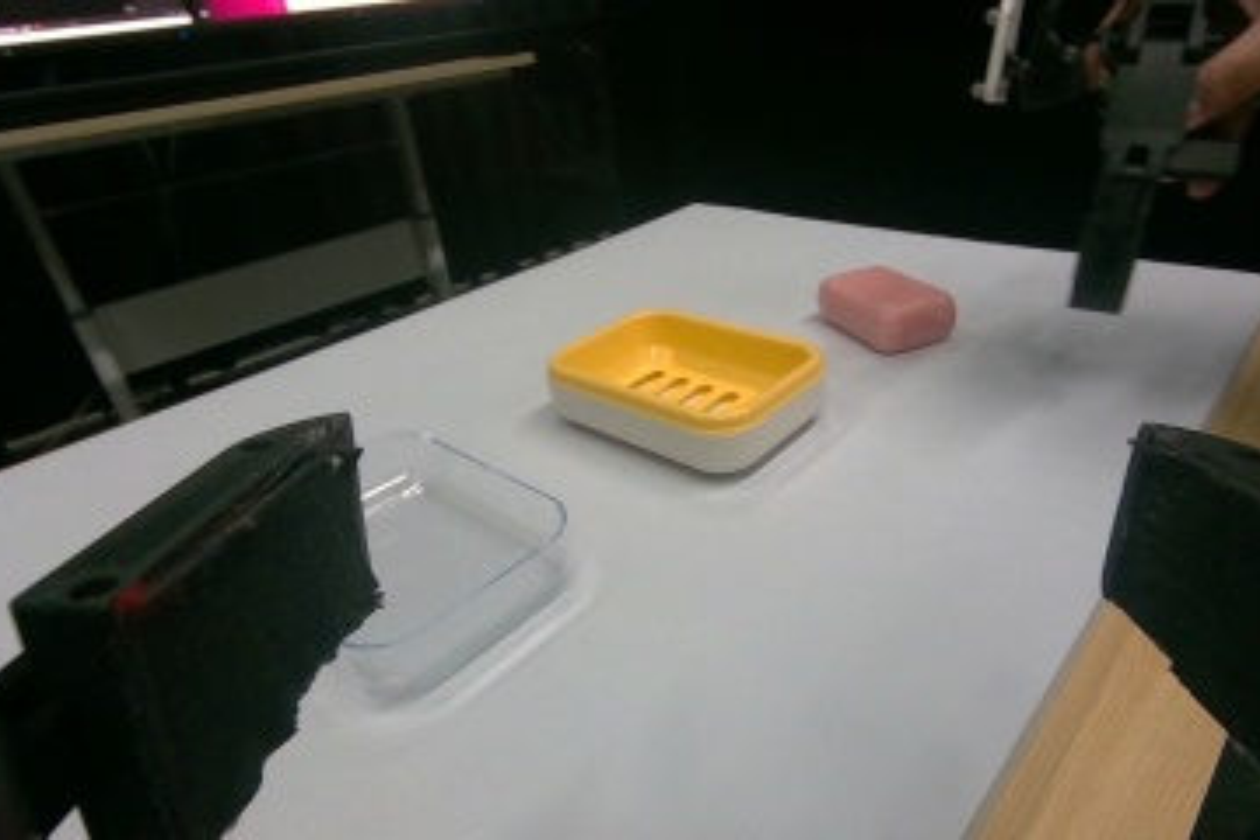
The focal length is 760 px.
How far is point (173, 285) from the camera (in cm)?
175.9
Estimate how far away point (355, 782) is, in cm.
23.3
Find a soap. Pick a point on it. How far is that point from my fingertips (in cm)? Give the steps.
Where the fingertips would meet: at (730, 471), depth ≈ 11.4 cm
Soap: at (883, 306), depth ≈ 44.9 cm
Forward = object depth − fingertip depth = 44.9 − 11.4 = 33.5 cm
Right of the fingertips ≈ 11.9 cm
Down from the fingertips ≈ -7.5 cm
Total distance = √(forward² + right² + down²) = √(33.5² + 11.9² + (-7.5)²) = 36.3 cm
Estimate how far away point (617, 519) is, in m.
0.34
